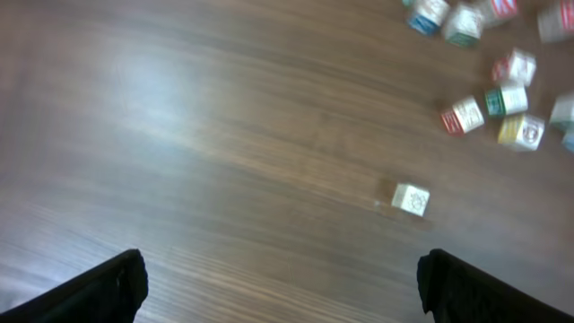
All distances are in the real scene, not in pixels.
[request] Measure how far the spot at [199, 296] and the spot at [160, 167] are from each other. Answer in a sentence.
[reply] The distance separating the spot at [199, 296] and the spot at [160, 167] is roughly 16.9 cm.
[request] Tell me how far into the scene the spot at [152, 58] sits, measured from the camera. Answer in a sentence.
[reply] Relative to the camera, the spot at [152, 58] sits at a depth of 36.8 cm.
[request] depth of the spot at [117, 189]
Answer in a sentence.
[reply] The image puts the spot at [117, 189] at a depth of 36.1 cm.
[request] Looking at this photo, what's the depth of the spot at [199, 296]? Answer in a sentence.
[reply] The spot at [199, 296] appears at a camera distance of 36.3 cm.
